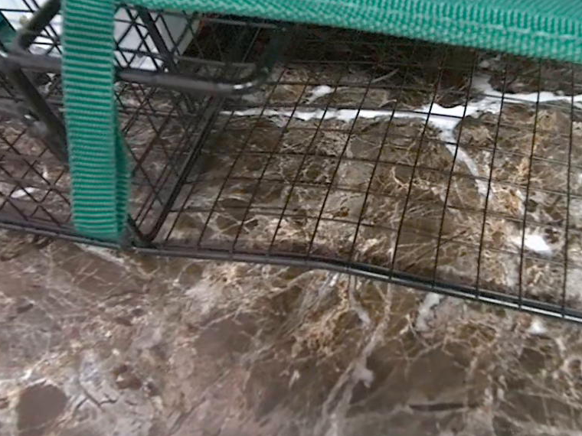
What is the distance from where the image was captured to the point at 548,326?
0.164m

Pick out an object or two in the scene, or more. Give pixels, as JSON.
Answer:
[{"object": "black wire-grid desk rack", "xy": [446, 222]}]

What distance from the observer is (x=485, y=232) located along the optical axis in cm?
18.6

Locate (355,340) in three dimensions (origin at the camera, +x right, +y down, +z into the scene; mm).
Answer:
(23, 39, 178)

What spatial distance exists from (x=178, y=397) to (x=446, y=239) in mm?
104

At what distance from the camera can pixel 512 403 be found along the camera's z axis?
0.510ft

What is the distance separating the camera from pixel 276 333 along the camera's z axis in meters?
0.186

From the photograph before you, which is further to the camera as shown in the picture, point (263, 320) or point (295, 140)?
point (295, 140)

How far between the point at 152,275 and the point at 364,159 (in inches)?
3.58

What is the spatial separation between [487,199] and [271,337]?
95 millimetres

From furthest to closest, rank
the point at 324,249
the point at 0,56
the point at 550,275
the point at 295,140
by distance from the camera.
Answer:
the point at 295,140 → the point at 324,249 → the point at 550,275 → the point at 0,56

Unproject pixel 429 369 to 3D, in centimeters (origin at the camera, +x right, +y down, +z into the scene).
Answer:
(4.6, 4.7, 16.7)

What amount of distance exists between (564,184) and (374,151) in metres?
0.080

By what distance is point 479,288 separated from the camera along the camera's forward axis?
0.175 metres

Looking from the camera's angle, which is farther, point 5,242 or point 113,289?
point 5,242

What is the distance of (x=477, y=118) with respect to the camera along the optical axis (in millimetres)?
215

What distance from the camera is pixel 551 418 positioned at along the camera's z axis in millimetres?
150

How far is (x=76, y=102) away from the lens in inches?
5.07
